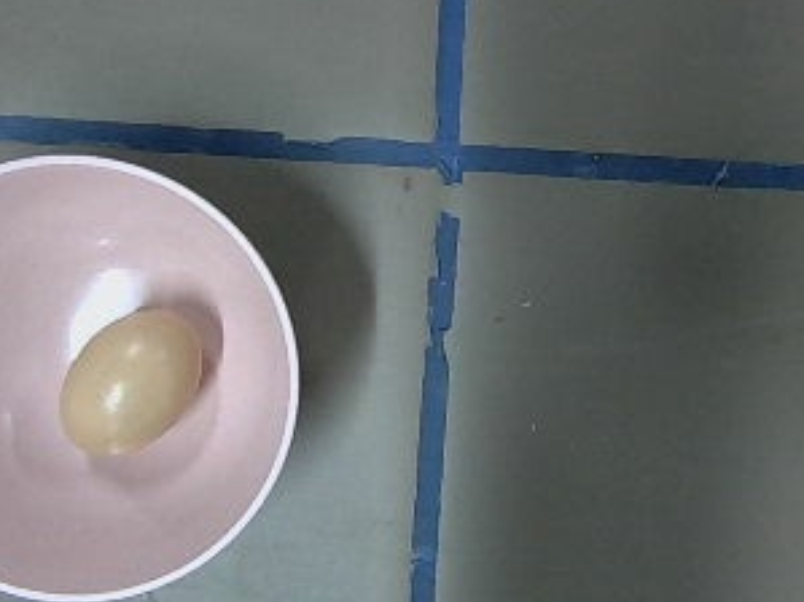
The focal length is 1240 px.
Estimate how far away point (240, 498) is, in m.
0.429
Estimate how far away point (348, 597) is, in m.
0.485
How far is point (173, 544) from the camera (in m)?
0.436
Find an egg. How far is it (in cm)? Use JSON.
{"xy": [130, 382], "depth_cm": 44.0}
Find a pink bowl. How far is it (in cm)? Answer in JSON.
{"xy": [28, 253], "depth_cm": 46.0}
